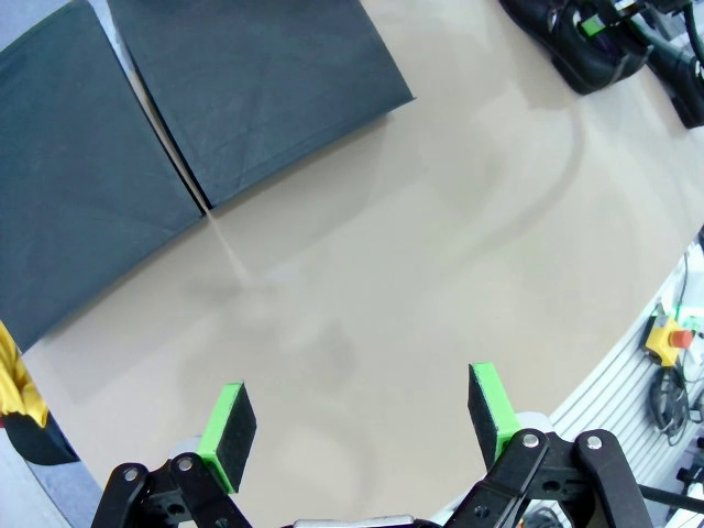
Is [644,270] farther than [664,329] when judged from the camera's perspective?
No

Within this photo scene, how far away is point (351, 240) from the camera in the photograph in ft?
1.295

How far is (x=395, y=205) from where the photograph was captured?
40.9 centimetres

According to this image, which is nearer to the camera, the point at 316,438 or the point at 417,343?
the point at 316,438

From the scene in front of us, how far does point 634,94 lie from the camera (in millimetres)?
531

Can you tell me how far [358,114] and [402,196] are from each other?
4.12 inches

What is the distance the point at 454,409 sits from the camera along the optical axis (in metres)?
0.403

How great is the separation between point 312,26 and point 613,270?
47.9 cm

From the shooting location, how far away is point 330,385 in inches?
14.85

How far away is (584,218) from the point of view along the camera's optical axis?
468mm

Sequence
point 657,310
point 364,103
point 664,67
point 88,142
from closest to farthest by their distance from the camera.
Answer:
point 88,142
point 364,103
point 664,67
point 657,310

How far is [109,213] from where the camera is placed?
10.95 inches

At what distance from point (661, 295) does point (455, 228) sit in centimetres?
59.3

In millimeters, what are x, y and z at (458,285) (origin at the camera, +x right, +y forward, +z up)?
(108, 417, -16)

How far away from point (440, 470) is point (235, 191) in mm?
350

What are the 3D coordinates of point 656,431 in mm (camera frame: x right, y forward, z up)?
(654, 644, -351)

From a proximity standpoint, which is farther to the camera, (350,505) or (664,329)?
(664,329)

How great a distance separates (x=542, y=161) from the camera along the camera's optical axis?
0.460m

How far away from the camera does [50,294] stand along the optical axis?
0.871 feet

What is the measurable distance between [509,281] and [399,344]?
14.9 cm

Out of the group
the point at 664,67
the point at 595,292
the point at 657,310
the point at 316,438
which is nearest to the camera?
the point at 316,438

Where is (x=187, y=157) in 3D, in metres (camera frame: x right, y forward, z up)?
(-0.137, 0.297, 0.092)

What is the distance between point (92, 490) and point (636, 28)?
1.893m
